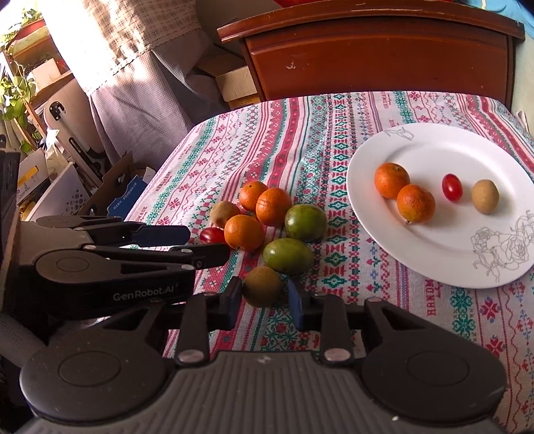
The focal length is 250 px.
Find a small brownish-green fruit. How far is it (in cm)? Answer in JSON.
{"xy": [262, 289], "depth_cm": 14.0}
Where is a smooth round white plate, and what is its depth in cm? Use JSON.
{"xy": [444, 253], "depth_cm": 14.0}
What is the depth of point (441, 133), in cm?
21.4
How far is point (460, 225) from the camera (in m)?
0.151
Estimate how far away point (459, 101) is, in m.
0.247
